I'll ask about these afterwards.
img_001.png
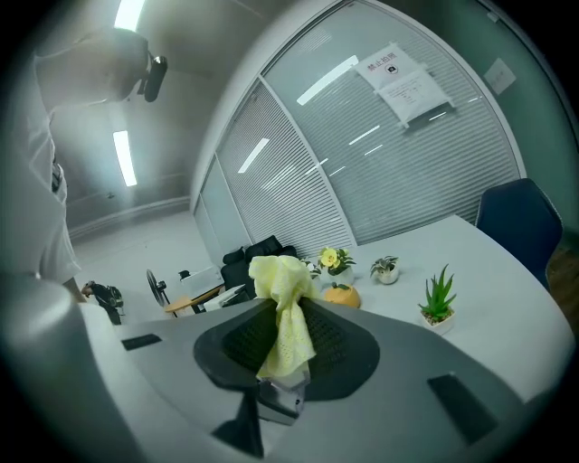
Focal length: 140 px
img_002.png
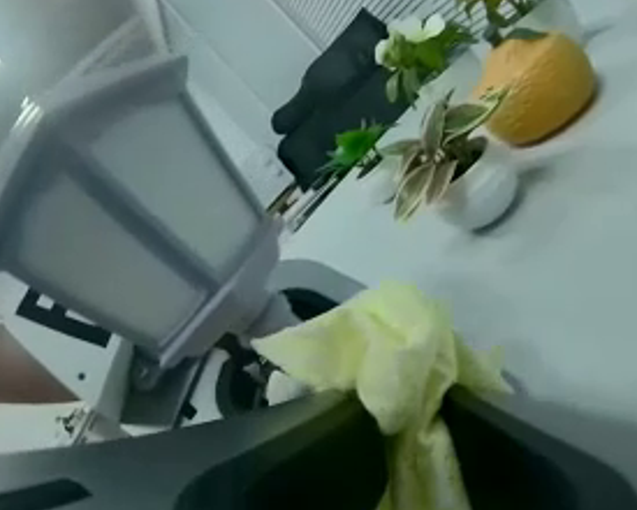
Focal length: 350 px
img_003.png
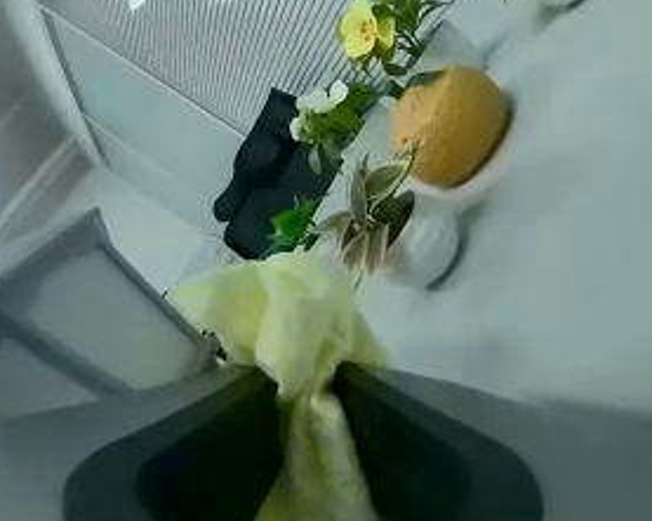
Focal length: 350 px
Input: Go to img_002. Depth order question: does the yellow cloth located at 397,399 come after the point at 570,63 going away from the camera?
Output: No
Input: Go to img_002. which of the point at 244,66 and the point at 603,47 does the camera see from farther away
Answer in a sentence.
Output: Between the point at 603,47 and the point at 244,66, the one that lies farther from the camera is the point at 244,66.
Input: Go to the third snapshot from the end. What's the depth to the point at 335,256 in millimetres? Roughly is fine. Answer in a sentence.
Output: The distance from the camera to the point at 335,256 is 420 millimeters.
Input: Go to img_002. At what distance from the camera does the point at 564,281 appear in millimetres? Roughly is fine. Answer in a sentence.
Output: The estimated depth of the point at 564,281 from the camera is 137 millimeters.
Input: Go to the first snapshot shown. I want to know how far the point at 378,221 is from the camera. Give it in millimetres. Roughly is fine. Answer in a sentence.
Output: The camera sees the point at 378,221 at a depth of 708 millimeters.
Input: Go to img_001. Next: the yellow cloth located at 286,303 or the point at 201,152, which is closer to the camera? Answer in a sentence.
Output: Comparing the yellow cloth located at 286,303 with the point at 201,152, the nearer to the camera is the yellow cloth located at 286,303.
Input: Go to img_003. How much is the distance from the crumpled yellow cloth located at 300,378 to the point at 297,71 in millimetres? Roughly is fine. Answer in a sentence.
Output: Measured in 3D, the distance from the crumpled yellow cloth located at 300,378 to the point at 297,71 is 1105 millimeters.
